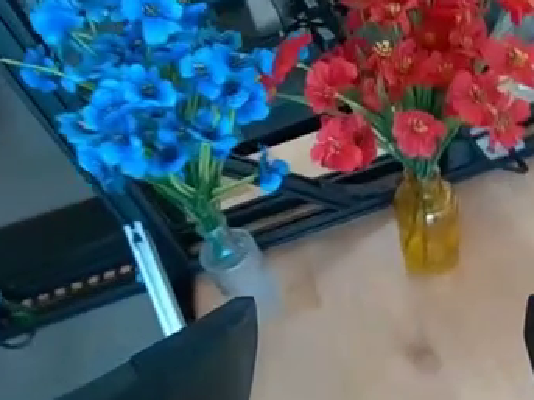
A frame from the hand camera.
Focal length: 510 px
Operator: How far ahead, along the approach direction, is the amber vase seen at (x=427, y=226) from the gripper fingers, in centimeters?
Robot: 37.5cm.
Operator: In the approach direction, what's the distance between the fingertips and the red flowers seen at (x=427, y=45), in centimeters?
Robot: 25.6cm more.
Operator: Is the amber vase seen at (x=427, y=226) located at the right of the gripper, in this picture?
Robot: yep
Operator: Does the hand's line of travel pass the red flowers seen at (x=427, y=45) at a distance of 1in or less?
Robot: nope
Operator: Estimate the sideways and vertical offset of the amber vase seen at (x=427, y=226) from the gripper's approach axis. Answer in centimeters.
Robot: Move 7.6cm right and 11.2cm down.
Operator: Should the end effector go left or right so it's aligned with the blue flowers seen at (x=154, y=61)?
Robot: I'd say left.
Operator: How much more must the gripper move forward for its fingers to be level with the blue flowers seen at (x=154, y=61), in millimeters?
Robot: I'd say 241mm.
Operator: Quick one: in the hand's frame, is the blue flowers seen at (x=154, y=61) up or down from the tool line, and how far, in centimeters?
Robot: Move the gripper 4.7cm up.
